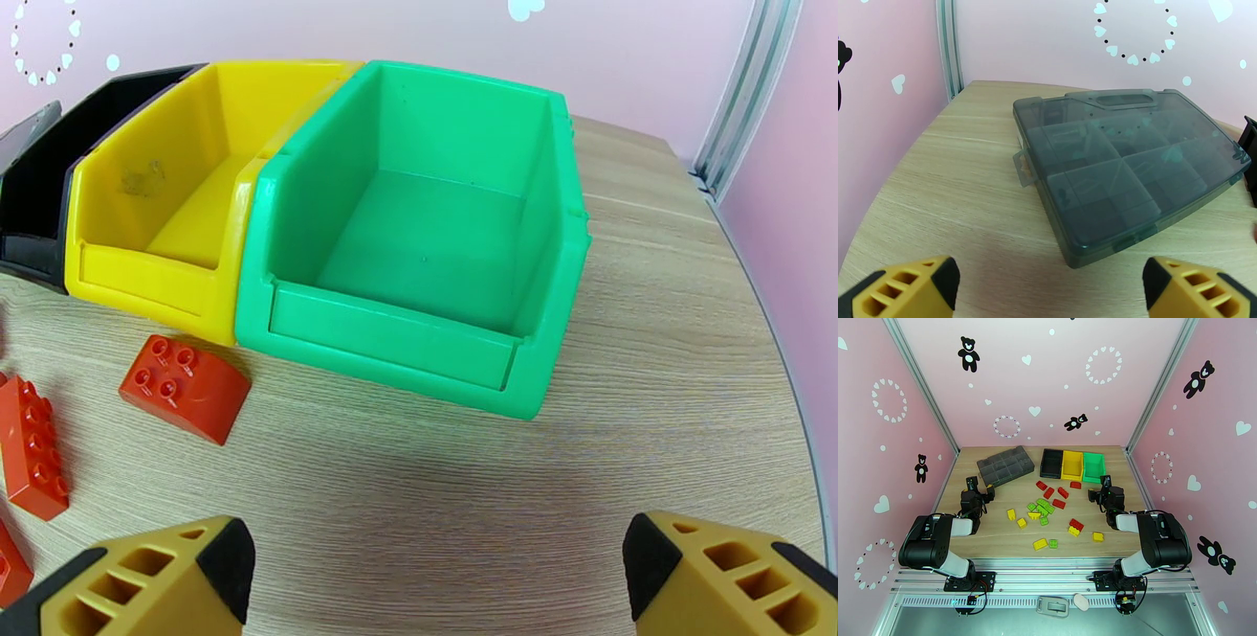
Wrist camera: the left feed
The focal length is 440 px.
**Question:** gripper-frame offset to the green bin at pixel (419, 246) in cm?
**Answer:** Left by 0.9 cm, up by 1.4 cm and forward by 17.8 cm.

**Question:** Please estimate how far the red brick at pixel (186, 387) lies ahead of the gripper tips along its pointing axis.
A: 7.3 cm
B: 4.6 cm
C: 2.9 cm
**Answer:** A: 7.3 cm

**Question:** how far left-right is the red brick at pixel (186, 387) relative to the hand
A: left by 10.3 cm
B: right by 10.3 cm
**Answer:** A: left by 10.3 cm

